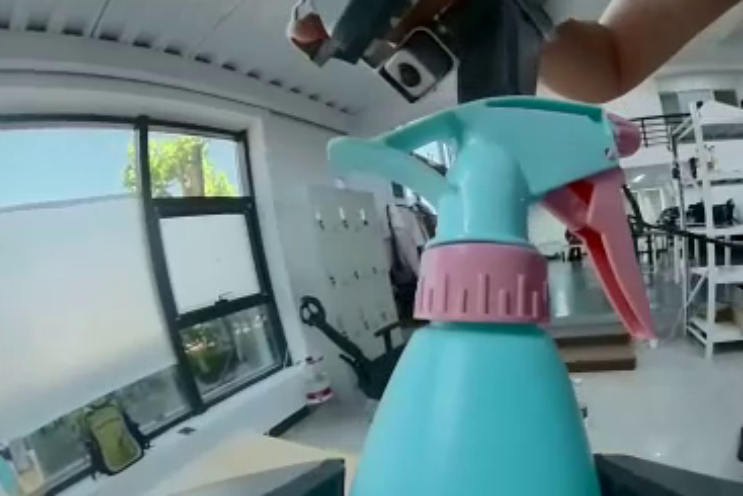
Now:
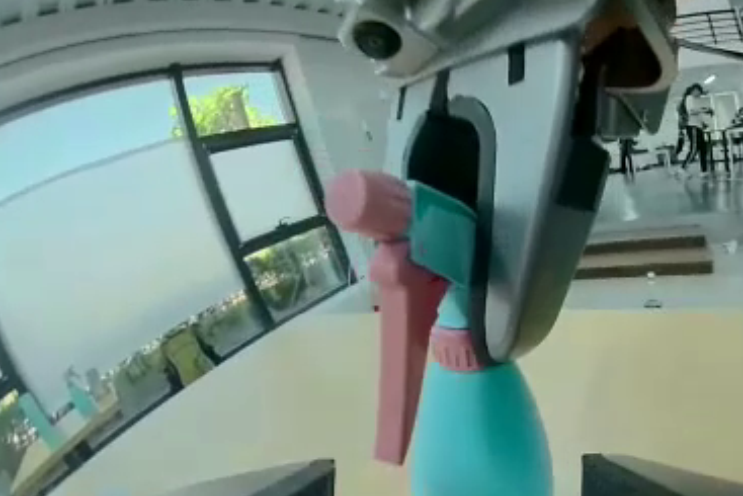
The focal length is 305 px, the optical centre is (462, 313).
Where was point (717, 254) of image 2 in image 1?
[640, 349]
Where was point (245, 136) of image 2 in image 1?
[198, 204]
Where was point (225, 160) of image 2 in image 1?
[174, 227]
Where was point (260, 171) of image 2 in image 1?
[207, 241]
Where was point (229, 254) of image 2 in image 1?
[165, 323]
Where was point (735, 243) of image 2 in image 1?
[657, 339]
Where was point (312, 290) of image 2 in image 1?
[245, 368]
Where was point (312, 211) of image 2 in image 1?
[254, 289]
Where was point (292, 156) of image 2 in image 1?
[242, 231]
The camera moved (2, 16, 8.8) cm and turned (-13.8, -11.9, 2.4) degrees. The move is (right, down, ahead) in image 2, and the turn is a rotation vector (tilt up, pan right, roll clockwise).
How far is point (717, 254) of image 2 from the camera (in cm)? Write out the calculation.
Match in image 1: (640, 349)
Lens distortion: too large to triangulate
Depth by eye ≈ 209.2 cm
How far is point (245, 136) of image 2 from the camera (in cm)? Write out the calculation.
Match in image 1: (198, 204)
Lens distortion: too large to triangulate
Depth by eye ≈ 193.7 cm
